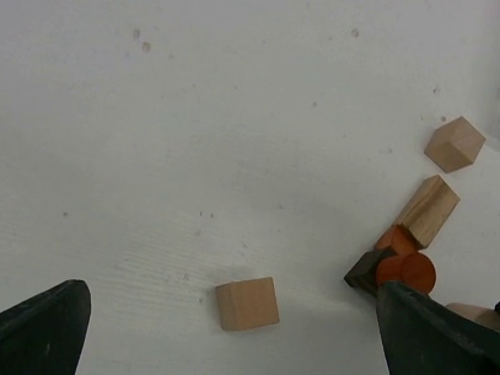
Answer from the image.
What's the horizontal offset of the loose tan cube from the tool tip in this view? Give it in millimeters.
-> Right 4 millimeters
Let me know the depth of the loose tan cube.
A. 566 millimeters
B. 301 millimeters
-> B
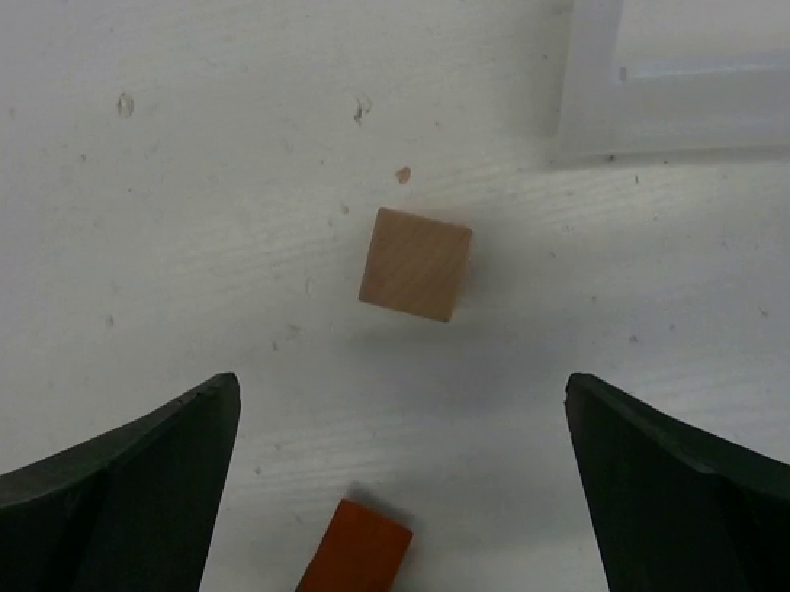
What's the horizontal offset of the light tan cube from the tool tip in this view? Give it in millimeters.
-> Right 3 millimeters
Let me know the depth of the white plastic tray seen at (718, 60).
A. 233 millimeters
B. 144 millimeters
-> B
